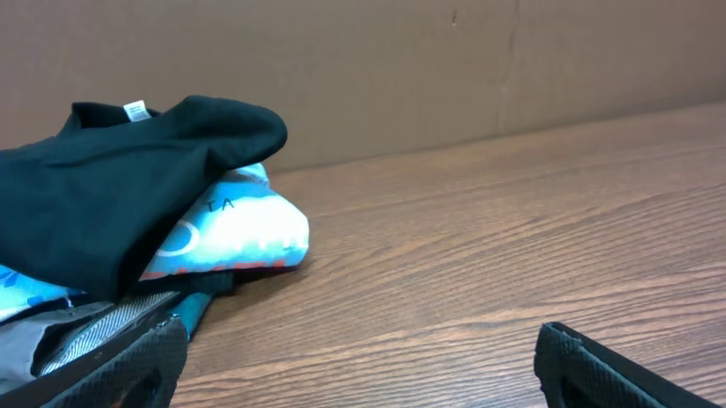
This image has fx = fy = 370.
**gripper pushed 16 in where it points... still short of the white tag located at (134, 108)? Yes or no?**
no

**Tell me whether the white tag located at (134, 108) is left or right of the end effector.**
left

